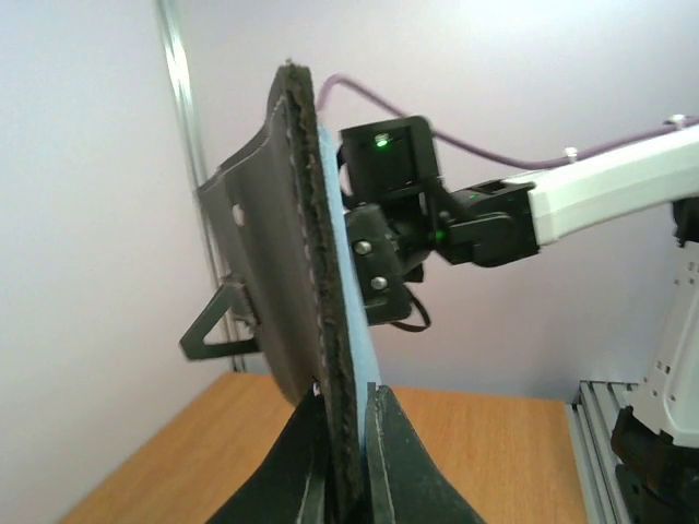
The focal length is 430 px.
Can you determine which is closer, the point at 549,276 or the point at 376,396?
the point at 376,396

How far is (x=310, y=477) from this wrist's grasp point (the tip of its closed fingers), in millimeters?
35

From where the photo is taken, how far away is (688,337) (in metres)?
0.394

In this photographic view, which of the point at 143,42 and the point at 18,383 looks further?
the point at 143,42

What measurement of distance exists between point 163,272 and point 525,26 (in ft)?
2.458

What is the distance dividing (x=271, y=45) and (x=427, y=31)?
0.283m

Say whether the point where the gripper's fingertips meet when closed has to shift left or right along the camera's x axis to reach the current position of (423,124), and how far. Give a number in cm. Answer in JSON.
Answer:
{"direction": "right", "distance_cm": 5.7}

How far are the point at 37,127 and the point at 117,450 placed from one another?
1.732 feet

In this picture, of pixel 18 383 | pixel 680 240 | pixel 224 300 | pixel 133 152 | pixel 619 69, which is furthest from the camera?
pixel 133 152

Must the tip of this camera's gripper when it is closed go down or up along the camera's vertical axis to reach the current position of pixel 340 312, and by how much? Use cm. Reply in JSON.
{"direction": "up", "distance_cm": 2.5}

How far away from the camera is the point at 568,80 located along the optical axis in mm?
641

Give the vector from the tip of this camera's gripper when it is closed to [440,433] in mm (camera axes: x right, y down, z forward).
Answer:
(153, 251, 596)

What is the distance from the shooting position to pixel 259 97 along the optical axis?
81.1 cm

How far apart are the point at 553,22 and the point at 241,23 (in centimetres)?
52.6

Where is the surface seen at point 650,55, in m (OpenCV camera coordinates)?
(0.431, -0.289, 0.601)

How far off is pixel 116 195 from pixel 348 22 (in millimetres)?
493

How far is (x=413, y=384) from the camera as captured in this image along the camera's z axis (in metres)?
0.879

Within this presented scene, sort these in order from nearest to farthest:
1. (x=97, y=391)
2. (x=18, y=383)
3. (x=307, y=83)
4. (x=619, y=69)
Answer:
(x=307, y=83) → (x=18, y=383) → (x=619, y=69) → (x=97, y=391)

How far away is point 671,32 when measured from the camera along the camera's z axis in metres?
0.586

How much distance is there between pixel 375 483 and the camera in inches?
2.39

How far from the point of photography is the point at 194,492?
63.4 centimetres

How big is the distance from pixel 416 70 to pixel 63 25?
1.788 feet

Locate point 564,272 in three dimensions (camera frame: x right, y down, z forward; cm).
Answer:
(37.3, 2.3, 72.7)

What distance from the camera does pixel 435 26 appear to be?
67.6 cm

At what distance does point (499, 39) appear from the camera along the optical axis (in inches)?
25.72

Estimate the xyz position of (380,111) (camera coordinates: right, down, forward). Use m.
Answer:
(0.061, -0.258, 0.748)

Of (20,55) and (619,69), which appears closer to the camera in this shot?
(20,55)
